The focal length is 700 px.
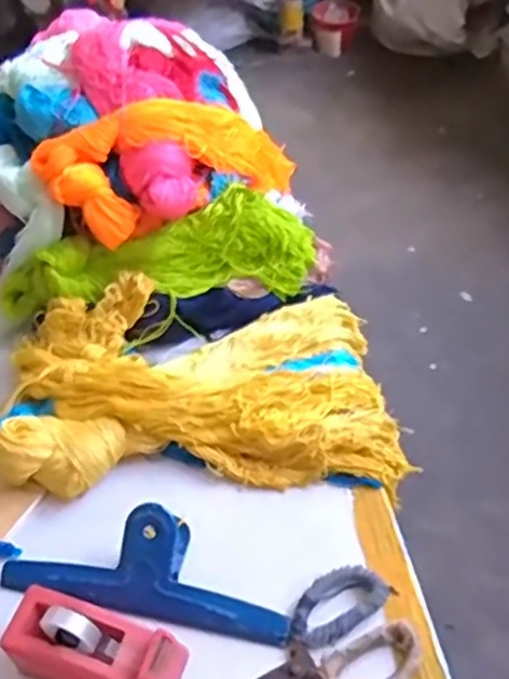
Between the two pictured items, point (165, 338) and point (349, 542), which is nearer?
point (349, 542)

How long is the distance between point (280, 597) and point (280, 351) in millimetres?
300

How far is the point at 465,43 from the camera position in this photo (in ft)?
8.58

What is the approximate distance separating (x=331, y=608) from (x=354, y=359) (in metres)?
0.32

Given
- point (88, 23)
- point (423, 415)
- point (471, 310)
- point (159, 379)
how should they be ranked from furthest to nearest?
point (471, 310) → point (423, 415) → point (88, 23) → point (159, 379)

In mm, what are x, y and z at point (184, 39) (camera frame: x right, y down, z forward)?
(-101, -436, 1017)

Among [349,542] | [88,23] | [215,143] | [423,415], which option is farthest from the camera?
[423,415]

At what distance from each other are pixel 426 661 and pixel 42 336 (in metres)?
0.59

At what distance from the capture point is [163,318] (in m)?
0.90

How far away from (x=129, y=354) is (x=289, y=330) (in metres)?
0.20

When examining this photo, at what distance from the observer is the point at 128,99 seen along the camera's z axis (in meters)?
0.91

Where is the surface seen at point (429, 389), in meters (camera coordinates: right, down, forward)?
(0.423, 0.121, 1.690)

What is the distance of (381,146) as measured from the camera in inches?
96.96

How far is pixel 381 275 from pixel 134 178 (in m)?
1.09

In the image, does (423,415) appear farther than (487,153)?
No

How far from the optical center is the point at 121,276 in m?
0.91

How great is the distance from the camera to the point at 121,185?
0.91m

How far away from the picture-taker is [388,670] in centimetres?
64.1

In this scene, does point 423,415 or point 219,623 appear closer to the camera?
point 219,623

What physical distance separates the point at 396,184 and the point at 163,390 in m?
1.67

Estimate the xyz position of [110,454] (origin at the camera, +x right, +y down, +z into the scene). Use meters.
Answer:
(-0.159, 0.126, 0.781)

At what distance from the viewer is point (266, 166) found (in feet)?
3.32

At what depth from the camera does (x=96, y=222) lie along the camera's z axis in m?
0.89
